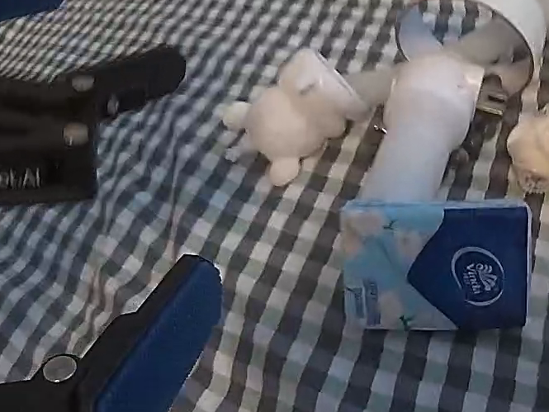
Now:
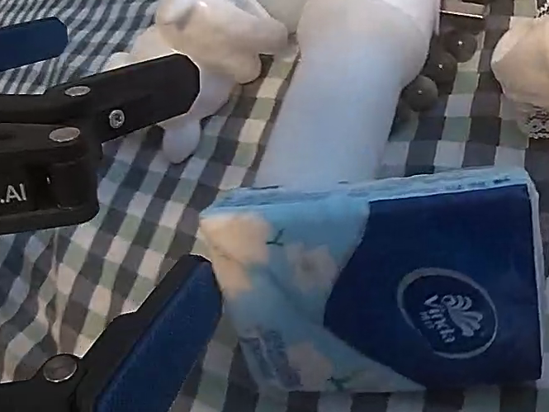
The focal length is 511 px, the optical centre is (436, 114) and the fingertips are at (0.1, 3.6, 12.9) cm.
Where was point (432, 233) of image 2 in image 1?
[476, 229]
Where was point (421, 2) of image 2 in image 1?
[466, 100]
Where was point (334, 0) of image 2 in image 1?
[410, 93]
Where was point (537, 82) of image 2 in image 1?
[534, 157]
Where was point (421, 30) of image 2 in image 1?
[465, 118]
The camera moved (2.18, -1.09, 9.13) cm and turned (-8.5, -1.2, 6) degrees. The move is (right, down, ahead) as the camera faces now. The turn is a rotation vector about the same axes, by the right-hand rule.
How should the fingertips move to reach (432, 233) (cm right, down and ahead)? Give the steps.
Same point in image 1: (476, 229)
Lens distortion: small
Corrected for the turn = (476, 229) rotated by (8.5, 1.2, -6) degrees = (493, 146)
Shift in y = 146 - 233 = -87 px
Pixels from centre = 146 - 114 = 32 px
Depth = (focal length * move down - pixels from centre * move ahead) / shift = (511 * (-1.09) - 32 * 9.13) / (-87) = (-556.99 - 292.16) / (-87) = -849.15 / (-87) = 9.8 cm
Right of the camera = (x - centre x) * depth / focal length = (432 - 436) * 9.8 / 511 = -0.1 cm
Down from the camera = (y - centre y) * depth / focal length = (233 - 114) * 9.8 / 511 = 2.3 cm
From the fingertips = (right, down, depth) - fingertips = (-0.1, 2.3, 9.8) - (0.1, 3.6, 12.9) = (-0.2, -1.3, -3.1) cm
Between the fingers? no
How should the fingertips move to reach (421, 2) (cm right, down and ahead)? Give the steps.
Same point in image 1: (466, 100)
Lens distortion: small
Corrected for the turn = (466, 100) rotated by (8.5, 1.2, -6) degrees = (472, 20)
Shift in x = 472 - 421 = 51 px
Pixels from centre = 472 - 436 = 36 px
Depth = (focal length * move right - pixels from centre * move ahead) / shift = (511 * 2.18 - 36 * 9.13) / 51 = (1113.98 - 328.68) / 51 = 785.3 / 51 = 15.4 cm
Right of the camera = (x - centre x) * depth / focal length = (421 - 436) * 15.4 / 511 = -0.5 cm
Down from the camera = (y - centre y) * depth / focal length = (2 - 114) * 15.4 / 511 = -3.4 cm
From the fingertips = (right, down, depth) - fingertips = (-0.5, -3.4, 15.4) - (0.1, 3.6, 12.9) = (-0.6, -7.0, 2.5) cm
Between the fingers? no
